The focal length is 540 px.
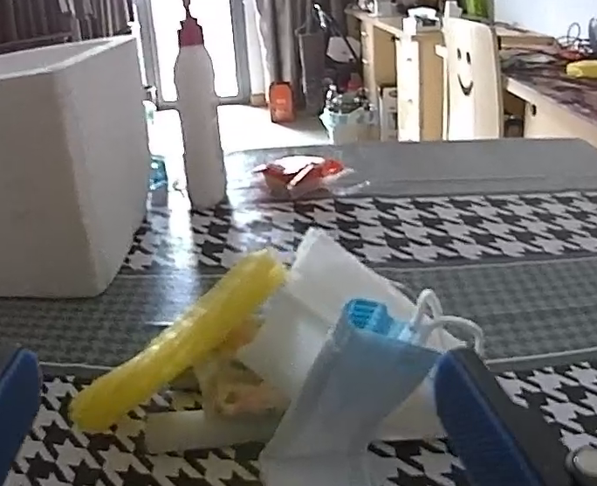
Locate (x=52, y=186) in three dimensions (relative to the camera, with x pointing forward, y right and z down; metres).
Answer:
(0.310, -0.153, -0.034)

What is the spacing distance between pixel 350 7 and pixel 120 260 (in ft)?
11.041

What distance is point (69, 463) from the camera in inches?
8.71

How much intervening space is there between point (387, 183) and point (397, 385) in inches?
13.55

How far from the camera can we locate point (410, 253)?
1.284ft

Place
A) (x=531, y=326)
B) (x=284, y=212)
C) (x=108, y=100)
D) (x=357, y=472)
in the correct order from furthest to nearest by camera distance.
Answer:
1. (x=284, y=212)
2. (x=108, y=100)
3. (x=531, y=326)
4. (x=357, y=472)

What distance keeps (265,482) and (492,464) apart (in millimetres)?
144

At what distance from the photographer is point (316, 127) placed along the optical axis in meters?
3.319

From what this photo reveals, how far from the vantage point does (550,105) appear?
858 mm

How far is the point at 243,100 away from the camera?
3975 millimetres

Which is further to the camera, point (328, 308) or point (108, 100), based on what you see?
point (108, 100)

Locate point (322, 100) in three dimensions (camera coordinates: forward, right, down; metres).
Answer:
(3.410, 0.166, -0.918)

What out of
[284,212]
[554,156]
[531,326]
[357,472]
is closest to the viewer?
[357,472]

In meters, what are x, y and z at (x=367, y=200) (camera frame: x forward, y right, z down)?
(0.485, 0.063, -0.038)

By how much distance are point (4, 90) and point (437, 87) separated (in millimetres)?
1809

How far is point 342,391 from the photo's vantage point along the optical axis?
19.3 cm

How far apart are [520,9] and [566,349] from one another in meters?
2.147

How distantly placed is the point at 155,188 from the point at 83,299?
20.4 centimetres

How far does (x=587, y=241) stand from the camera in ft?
1.291

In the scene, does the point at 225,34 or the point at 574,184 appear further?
the point at 225,34

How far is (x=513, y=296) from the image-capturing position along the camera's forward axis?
0.335 m

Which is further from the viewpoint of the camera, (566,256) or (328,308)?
(566,256)

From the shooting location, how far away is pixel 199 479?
0.715 feet
